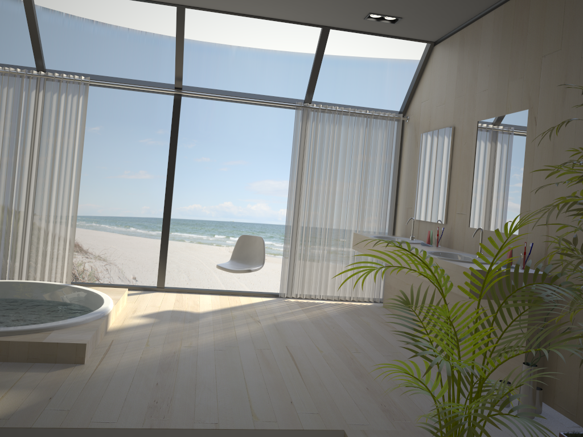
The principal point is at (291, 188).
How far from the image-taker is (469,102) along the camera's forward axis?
167 inches

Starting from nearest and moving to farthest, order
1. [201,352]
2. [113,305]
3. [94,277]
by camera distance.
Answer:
[201,352]
[113,305]
[94,277]

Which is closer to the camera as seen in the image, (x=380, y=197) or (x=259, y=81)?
(x=380, y=197)

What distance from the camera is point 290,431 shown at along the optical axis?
7.91ft

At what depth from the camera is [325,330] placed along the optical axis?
167 inches

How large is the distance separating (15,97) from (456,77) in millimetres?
4158

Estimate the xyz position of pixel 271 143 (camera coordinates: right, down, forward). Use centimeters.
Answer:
(-63, -138, 1563)

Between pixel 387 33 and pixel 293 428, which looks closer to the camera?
pixel 293 428

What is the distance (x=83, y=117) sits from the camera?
499cm

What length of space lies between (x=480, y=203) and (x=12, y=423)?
3345mm

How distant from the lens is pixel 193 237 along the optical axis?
15366 millimetres

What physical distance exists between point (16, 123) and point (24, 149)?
0.27 meters

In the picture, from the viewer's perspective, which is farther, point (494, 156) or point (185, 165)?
point (185, 165)

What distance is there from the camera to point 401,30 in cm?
476

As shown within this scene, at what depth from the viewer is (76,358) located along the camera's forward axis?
3.01 m

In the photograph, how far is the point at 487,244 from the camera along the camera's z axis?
12.4ft

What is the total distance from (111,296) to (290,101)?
266 centimetres

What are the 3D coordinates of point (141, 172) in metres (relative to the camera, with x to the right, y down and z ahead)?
(-4.45, -0.48, 14.94)

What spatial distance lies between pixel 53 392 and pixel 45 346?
0.46m

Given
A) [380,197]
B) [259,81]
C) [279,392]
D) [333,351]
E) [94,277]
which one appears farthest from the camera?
[259,81]

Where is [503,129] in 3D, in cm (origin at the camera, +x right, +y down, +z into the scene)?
(157, -44, 374)

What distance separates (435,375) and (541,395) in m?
0.68

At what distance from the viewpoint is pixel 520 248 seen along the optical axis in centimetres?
340
